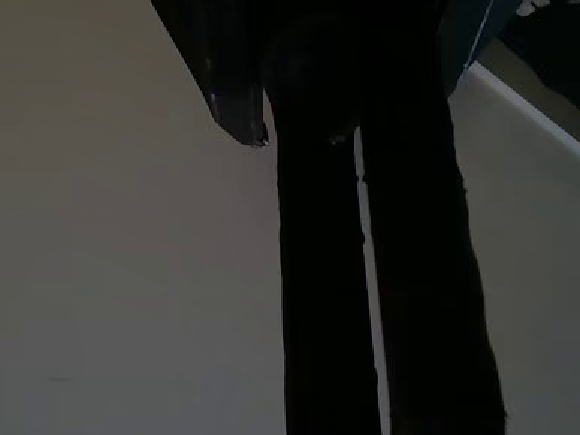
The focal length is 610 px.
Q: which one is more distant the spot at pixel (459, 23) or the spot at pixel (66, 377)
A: Seen from the camera, of the spot at pixel (459, 23) and the spot at pixel (66, 377) the further one is the spot at pixel (66, 377).
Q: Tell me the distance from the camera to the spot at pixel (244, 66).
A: The scene depth at the spot at pixel (244, 66) is 7.3 cm.
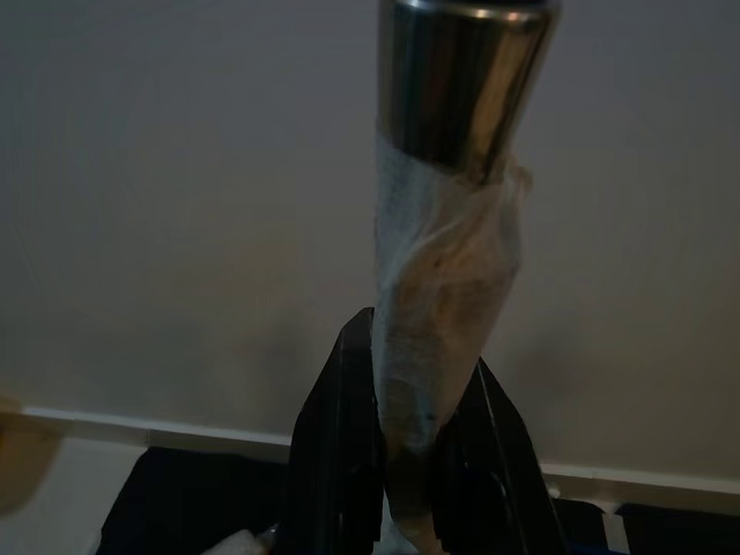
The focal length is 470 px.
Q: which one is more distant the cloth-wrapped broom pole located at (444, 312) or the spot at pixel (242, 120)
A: Seen from the camera, of the cloth-wrapped broom pole located at (444, 312) and the spot at pixel (242, 120) the further one is the spot at pixel (242, 120).
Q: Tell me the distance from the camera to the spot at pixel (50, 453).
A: The scene depth at the spot at pixel (50, 453) is 87.7 cm.
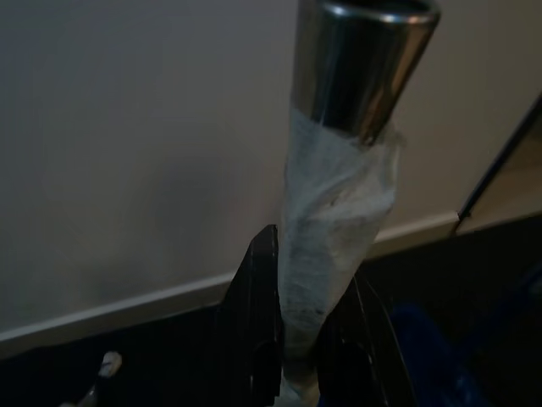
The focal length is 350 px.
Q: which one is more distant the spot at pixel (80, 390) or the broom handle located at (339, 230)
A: Seen from the camera, of the spot at pixel (80, 390) and the broom handle located at (339, 230) the further one is the spot at pixel (80, 390).
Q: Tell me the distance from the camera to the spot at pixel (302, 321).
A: The scene depth at the spot at pixel (302, 321) is 6.5 cm.
